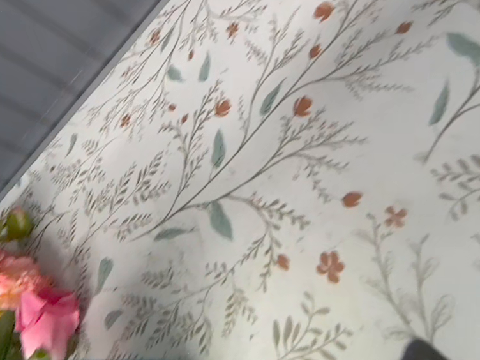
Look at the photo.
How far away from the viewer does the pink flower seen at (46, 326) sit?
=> about 34.2 cm
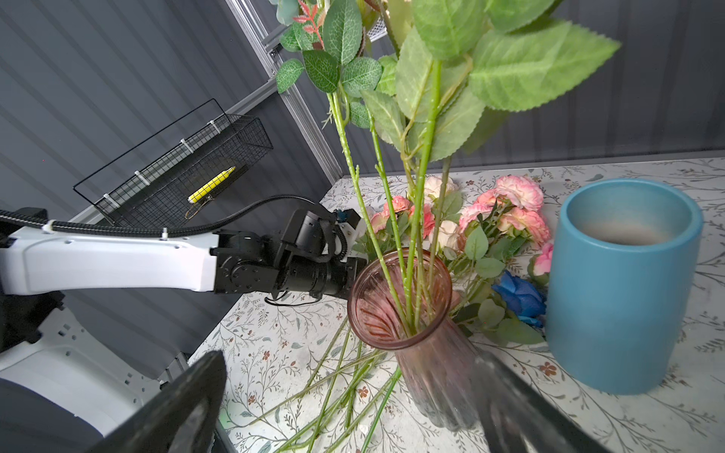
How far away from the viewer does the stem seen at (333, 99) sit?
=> about 23.3 cm
